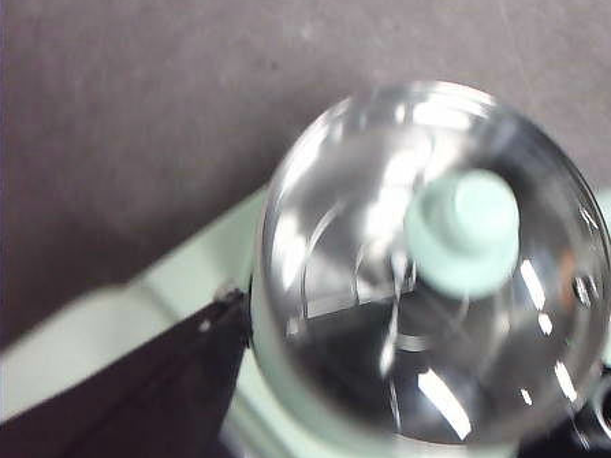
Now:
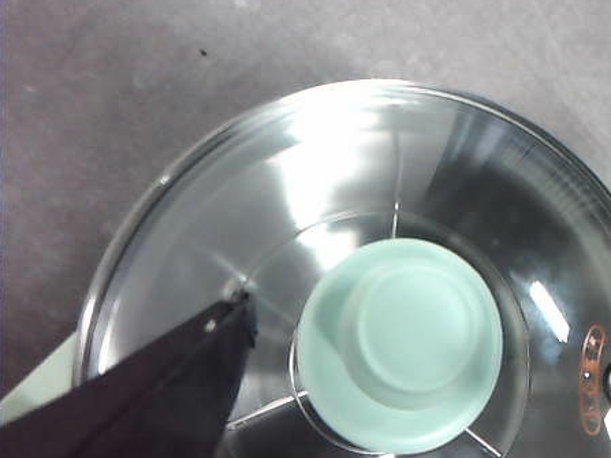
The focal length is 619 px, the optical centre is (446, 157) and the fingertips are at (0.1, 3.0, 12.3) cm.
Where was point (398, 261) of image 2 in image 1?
[474, 179]
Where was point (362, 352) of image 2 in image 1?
[458, 214]
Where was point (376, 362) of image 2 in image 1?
[467, 219]
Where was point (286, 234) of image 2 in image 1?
[375, 185]
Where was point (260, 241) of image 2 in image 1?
[359, 186]
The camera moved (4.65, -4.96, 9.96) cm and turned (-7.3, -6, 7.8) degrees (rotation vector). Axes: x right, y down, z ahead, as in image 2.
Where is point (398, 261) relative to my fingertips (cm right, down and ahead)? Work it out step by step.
Same point in image 1: (474, 179)
Lens distortion: small
Corrected for the turn = (474, 179) rotated by (7.3, 6, -7.8) degrees = (537, 91)
Parallax in y = 91 - 261 = -170 px
Pixels from centre = 91 - 157 = -66 px
Depth = (focal length · move down - pixels from centre · move ahead) / parallax = (619 · (-4.96) - (-66) · 9.96) / (-170) = (-3070.24 - (-657.36)) / (-170) = -2412.88 / (-170) = 14.2 cm
Right of the camera = (x - centre x) · depth / focal length = (398 - 446) · 14.2 / 619 = -1.1 cm
Down from the camera = (y - centre y) · depth / focal length = (261 - 157) · 14.2 / 619 = 2.4 cm
Offset = (right, down, depth) - fingertips = (-1.1, 2.4, 14.2) - (0.1, 3.0, 12.3) = (-1.2, -0.6, 1.9) cm
Is that point where the fingertips would close? no
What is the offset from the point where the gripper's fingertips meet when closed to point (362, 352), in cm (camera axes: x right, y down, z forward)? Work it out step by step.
Same point in image 1: (458, 214)
Lens distortion: small
Corrected for the turn = (458, 214) rotated by (7.3, 6, -7.8) degrees = (525, 129)
Parallax in y = 129 - 352 = -223 px
Pixels from centre = 129 - 157 = -28 px
Depth = (focal length · move down - pixels from centre · move ahead) / parallax = (619 · (-4.96) - (-28) · 9.96) / (-223) = (-3070.24 - (-278.88)) / (-223) = -2791.36 / (-223) = 12.5 cm
Right of the camera = (x - centre x) · depth / focal length = (362 - 446) · 12.5 / 619 = -1.7 cm
Down from the camera = (y - centre y) · depth / focal length = (352 - 157) · 12.5 / 619 = 3.9 cm
Offset = (right, down, depth) - fingertips = (-1.7, 3.9, 12.5) - (0.1, 3.0, 12.3) = (-1.8, 0.9, 0.2) cm
Is that point where the fingertips would close? yes
